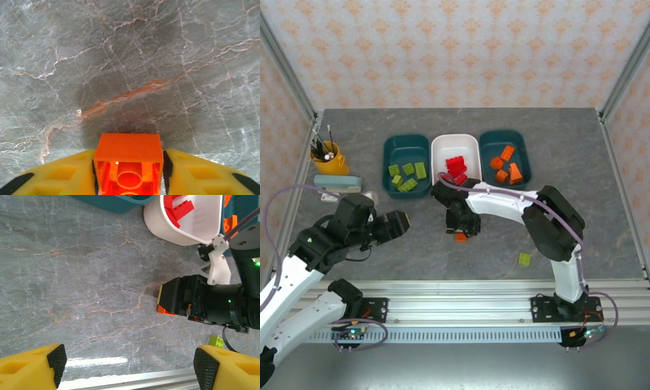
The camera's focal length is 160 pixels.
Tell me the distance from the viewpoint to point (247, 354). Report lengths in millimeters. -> 518
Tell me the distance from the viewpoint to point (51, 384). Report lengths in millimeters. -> 79
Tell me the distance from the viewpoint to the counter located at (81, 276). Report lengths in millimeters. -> 248
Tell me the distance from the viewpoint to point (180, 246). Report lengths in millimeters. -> 361
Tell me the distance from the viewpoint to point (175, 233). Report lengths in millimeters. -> 272
